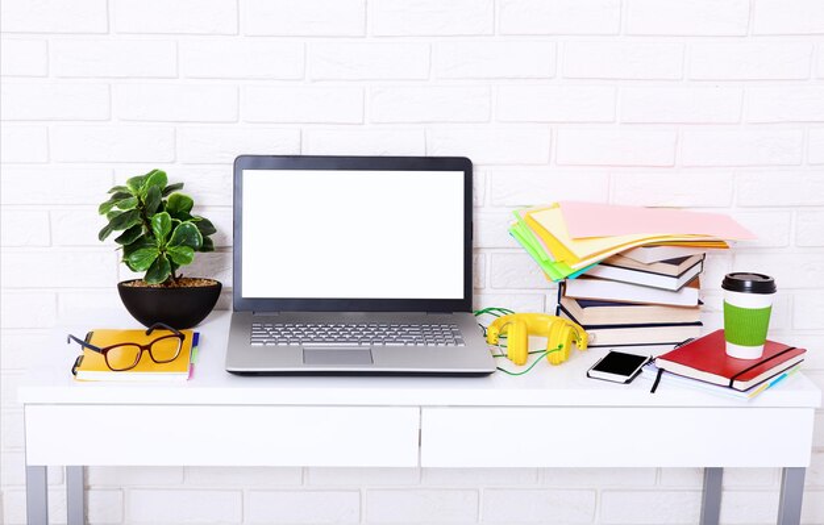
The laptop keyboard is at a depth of 2.28 meters.
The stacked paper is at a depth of 2.31 meters.
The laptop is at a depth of 2.40 meters.
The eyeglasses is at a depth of 2.21 meters.
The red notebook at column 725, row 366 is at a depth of 2.16 meters.
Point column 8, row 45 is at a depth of 2.45 meters.
